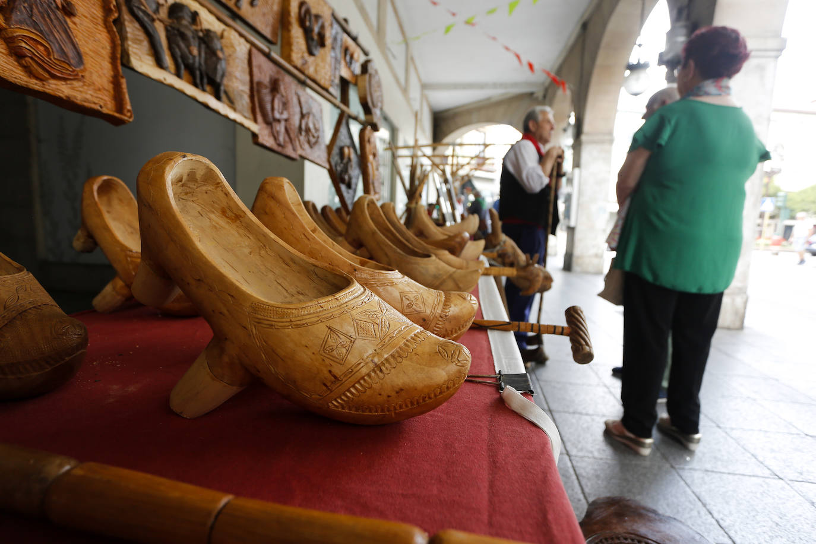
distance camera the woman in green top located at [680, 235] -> 1747 millimeters
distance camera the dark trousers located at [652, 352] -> 1874 millimeters
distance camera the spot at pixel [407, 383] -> 731 millimeters
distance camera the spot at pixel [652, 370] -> 1886 millimeters
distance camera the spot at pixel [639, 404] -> 1924 millimeters
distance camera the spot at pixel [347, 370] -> 728 millimeters
